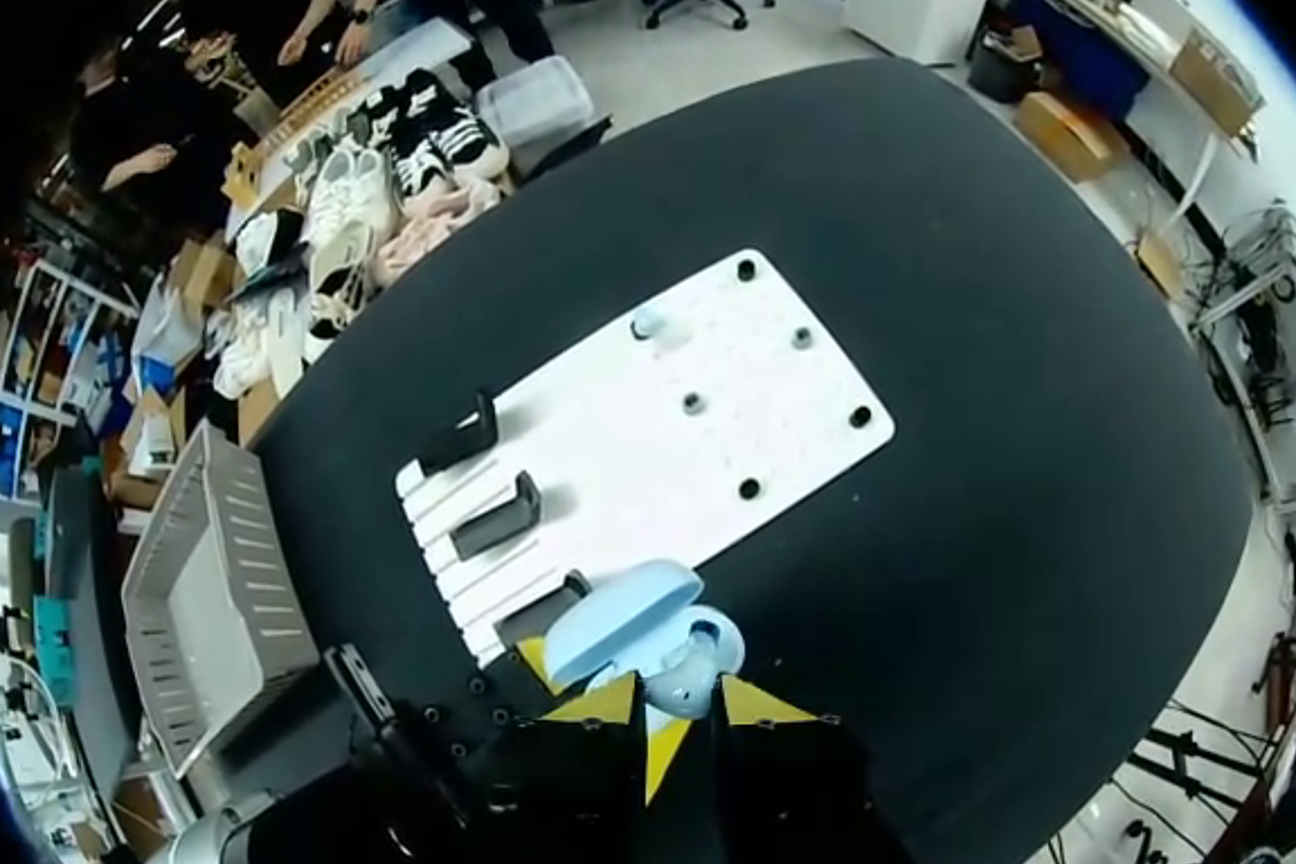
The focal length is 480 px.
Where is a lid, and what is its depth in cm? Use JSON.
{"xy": [653, 590], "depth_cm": 11.4}
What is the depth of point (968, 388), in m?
0.272
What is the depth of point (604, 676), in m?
0.119
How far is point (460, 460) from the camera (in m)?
0.274
